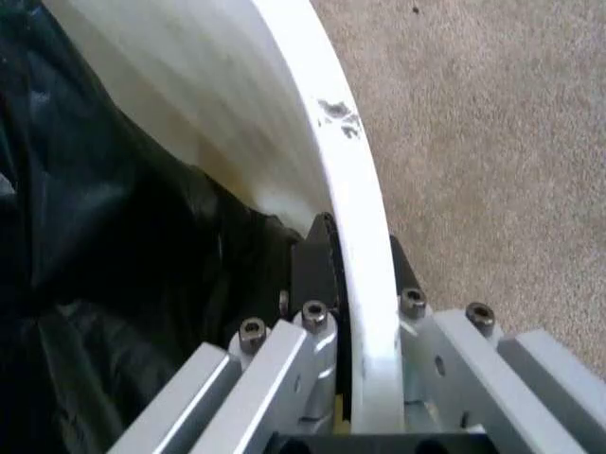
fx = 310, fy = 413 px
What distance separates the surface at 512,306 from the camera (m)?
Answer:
The surface at 512,306 sits about 0.311 m away.
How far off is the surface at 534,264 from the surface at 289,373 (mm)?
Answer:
Straight line: 346 mm.
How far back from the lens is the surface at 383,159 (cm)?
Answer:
Approximately 36.5 cm.
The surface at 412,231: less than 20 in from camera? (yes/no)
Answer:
yes
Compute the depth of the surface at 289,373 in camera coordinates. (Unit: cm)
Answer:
7.1 cm from the camera.
